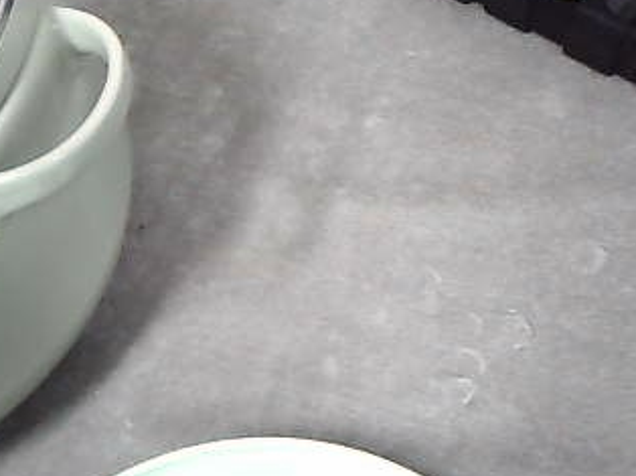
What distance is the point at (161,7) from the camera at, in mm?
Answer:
465
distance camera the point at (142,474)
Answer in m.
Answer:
0.290
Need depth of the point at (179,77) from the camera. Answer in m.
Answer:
0.434
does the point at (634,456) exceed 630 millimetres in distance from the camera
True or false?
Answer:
False.
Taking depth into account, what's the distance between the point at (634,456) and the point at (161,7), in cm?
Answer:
30.5
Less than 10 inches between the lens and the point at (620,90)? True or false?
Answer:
False.
